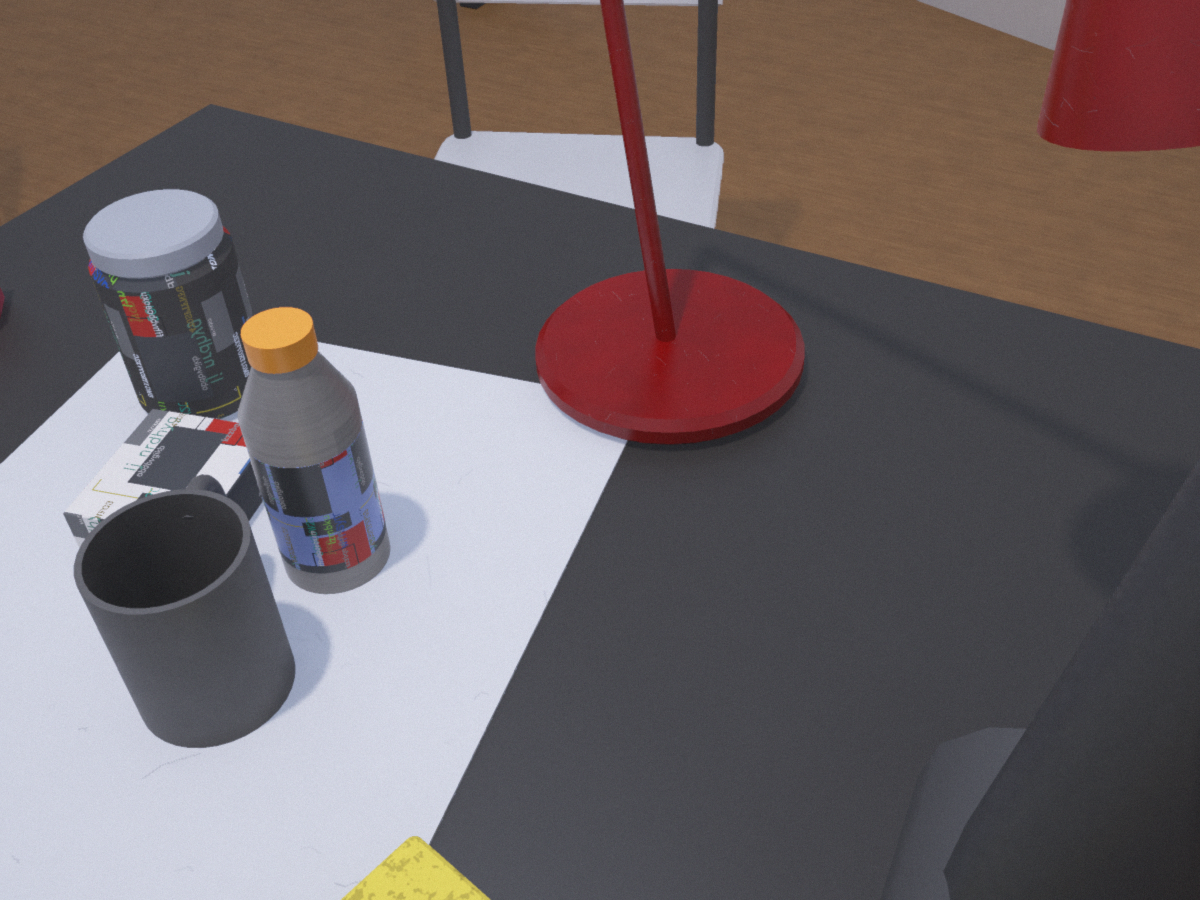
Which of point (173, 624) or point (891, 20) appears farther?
point (891, 20)

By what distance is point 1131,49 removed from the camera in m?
0.345

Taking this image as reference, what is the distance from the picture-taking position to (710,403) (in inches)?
25.28

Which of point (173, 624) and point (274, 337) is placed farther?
point (274, 337)

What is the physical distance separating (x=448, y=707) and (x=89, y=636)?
0.180 metres

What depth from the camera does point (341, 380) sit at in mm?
524

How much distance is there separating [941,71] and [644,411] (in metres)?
2.701

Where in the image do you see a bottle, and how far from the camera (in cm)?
[310, 457], 51.6 cm

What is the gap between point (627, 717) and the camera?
0.515m

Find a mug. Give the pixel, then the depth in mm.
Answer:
(201, 640), 469 mm

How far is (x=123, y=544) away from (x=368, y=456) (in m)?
0.112

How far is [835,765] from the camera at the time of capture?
0.493 m

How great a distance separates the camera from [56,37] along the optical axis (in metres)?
3.413

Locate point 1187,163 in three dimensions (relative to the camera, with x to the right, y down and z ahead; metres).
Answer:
(1.304, -0.636, 2.624)

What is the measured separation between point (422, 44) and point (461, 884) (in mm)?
3159

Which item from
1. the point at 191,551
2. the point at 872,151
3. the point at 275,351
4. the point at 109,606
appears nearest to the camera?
the point at 109,606

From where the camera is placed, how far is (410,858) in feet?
1.409

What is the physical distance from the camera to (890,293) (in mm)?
748

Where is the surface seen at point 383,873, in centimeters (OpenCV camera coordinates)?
(-7.8, 15.2, 42.6)
